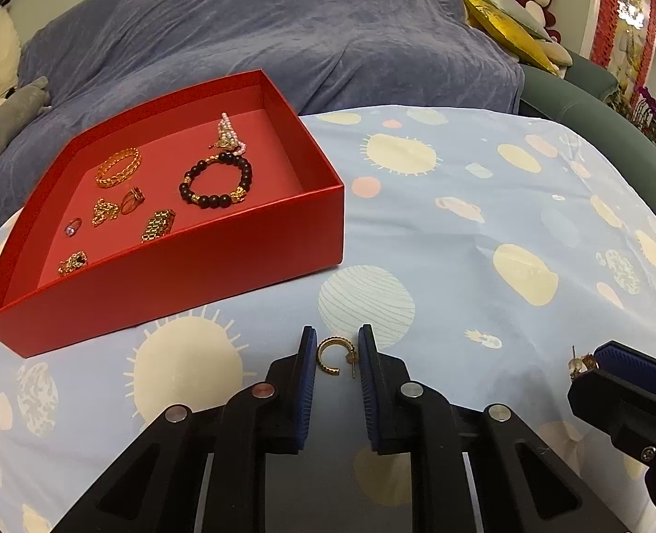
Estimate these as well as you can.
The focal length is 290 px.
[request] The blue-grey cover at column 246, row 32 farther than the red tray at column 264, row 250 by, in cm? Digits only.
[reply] 57.3
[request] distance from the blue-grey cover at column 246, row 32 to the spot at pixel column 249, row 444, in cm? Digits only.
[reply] 107.1
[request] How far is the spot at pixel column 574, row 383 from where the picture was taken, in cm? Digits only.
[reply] 6.2
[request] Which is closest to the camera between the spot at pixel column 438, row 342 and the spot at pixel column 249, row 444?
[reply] spot at pixel column 249, row 444
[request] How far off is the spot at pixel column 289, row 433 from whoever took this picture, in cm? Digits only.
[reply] 6.8
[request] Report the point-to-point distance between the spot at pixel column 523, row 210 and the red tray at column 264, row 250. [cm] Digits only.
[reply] 19.5
